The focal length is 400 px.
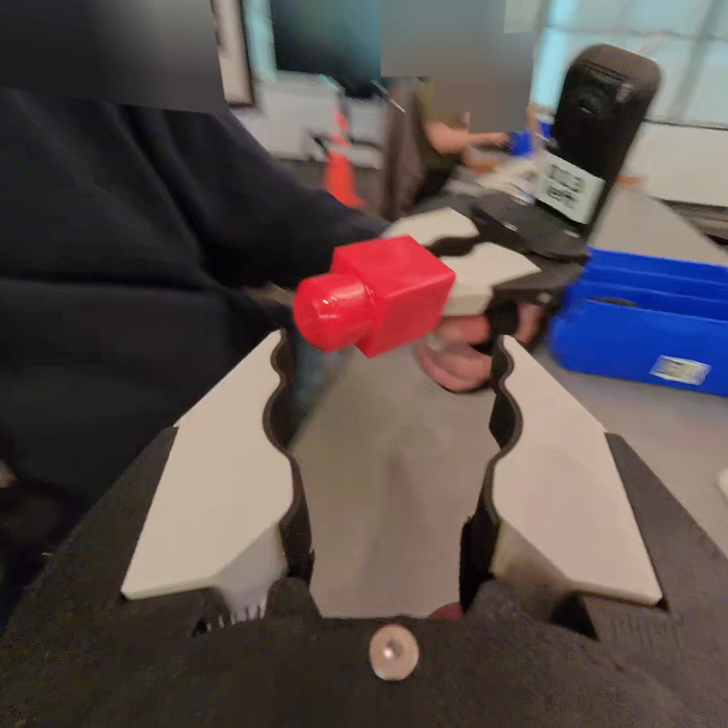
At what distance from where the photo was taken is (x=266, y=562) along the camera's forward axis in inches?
2.69

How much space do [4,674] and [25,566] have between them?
28.7 cm

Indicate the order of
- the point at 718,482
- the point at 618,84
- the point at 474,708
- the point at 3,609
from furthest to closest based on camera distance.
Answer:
the point at 718,482
the point at 3,609
the point at 618,84
the point at 474,708

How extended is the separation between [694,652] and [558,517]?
0.078ft

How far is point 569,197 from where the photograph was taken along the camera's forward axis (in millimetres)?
232

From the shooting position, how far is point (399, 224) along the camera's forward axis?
206 millimetres

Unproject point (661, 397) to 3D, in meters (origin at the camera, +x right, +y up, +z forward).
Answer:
(0.367, -0.041, 0.466)

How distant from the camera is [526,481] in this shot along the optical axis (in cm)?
7.5

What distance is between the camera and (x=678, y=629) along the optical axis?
5.2 centimetres

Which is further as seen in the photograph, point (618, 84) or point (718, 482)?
point (718, 482)

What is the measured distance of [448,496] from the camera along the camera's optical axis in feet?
1.13

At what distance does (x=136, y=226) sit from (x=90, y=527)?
272 millimetres

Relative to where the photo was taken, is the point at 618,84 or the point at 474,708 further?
the point at 618,84

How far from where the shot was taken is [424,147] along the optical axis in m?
2.14

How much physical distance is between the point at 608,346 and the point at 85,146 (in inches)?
20.55

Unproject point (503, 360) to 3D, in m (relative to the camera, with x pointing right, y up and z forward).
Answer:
(0.042, 0.001, 0.117)

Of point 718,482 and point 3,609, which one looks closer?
point 3,609

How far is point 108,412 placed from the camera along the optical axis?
28.1 centimetres

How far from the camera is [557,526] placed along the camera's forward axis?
0.07 m

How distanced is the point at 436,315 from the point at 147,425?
243 millimetres

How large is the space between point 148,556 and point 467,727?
0.169ft

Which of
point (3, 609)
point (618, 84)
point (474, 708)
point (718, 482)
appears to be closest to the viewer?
point (474, 708)

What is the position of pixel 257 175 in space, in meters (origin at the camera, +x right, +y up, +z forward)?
(-0.092, 0.169, 0.377)
